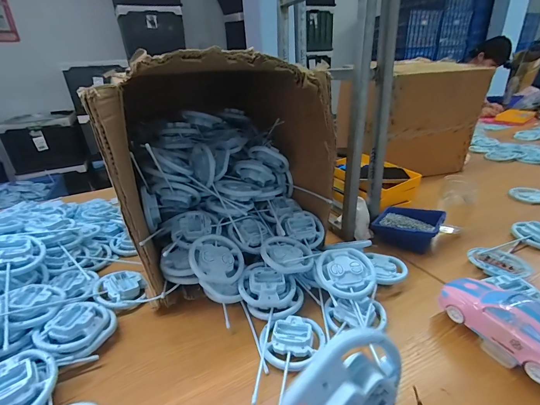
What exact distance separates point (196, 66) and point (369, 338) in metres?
0.397

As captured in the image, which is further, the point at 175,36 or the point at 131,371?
the point at 175,36

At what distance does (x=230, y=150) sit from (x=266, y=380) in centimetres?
49.2

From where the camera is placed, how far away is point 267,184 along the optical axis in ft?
2.410

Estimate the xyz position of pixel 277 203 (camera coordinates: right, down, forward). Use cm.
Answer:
(1.7, 0.2, 70.9)

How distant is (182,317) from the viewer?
549 millimetres

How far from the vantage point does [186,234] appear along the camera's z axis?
0.587 m

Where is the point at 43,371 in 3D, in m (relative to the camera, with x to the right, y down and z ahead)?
(-0.334, 0.248, 0.435)

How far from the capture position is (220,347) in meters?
0.496

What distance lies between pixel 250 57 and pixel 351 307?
17.29 inches

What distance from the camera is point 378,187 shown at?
2.257 feet

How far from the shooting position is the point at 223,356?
48.3 centimetres

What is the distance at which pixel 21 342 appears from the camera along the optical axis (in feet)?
1.540

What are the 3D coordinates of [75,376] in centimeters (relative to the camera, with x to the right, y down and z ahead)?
(-29.7, 26.5, 45.1)

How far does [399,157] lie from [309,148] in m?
0.542

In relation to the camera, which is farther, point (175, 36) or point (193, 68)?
point (175, 36)

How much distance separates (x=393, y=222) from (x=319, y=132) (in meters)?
0.296

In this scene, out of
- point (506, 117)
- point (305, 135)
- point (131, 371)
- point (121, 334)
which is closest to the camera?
point (131, 371)

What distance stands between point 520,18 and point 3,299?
2.986 meters

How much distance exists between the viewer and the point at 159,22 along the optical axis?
2.403m

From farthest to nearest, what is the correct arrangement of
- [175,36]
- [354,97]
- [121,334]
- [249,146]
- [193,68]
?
1. [175,36]
2. [249,146]
3. [354,97]
4. [121,334]
5. [193,68]

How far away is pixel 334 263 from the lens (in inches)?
21.13

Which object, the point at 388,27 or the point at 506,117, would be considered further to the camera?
the point at 506,117
